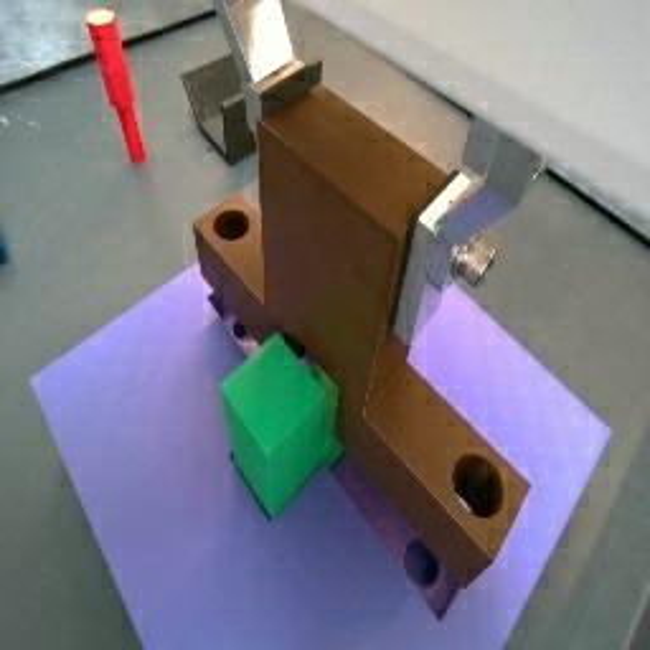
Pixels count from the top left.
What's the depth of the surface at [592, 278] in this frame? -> 353 millimetres
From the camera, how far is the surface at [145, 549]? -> 179 millimetres
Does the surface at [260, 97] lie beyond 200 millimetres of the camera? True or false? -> false
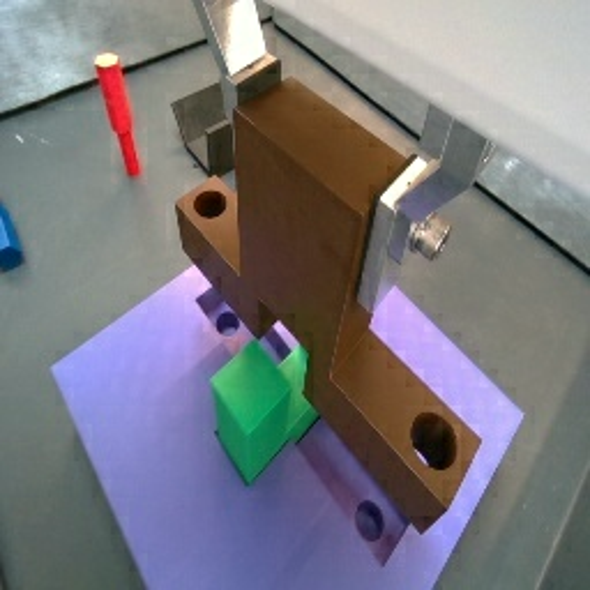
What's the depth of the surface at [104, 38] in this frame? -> 507 millimetres
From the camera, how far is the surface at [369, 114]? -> 522 millimetres
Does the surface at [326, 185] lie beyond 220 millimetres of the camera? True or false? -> false
